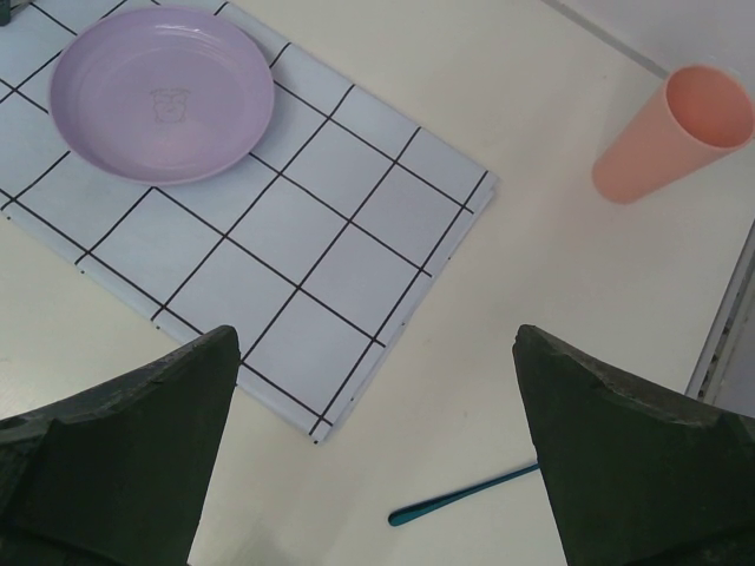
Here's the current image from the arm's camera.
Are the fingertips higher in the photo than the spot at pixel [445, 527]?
Yes.
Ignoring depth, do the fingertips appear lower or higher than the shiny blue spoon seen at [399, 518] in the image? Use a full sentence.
In the image, the fingertips appear higher than the shiny blue spoon seen at [399, 518].
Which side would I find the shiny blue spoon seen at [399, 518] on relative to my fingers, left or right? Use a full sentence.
From the hand's current position, the shiny blue spoon seen at [399, 518] is to the right.
